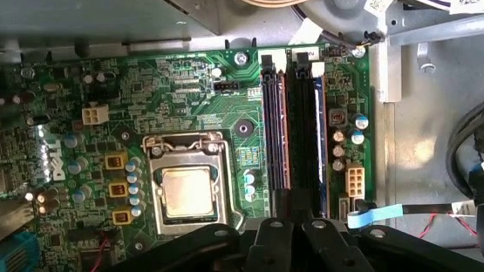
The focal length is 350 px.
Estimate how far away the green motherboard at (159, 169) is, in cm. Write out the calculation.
Physical size ≈ 23.7 cm
Endpoints: (7, 181), (373, 154)
Size in pixels = √((373 − 7)² + (181 − 154)²) = 367 px
Distance = focal length × physical size ÷ size in pixels = 350 × 23.7 ÷ 367 = 22.6 cm
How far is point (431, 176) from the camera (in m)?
0.240
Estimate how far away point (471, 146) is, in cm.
23.5
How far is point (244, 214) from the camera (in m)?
0.224
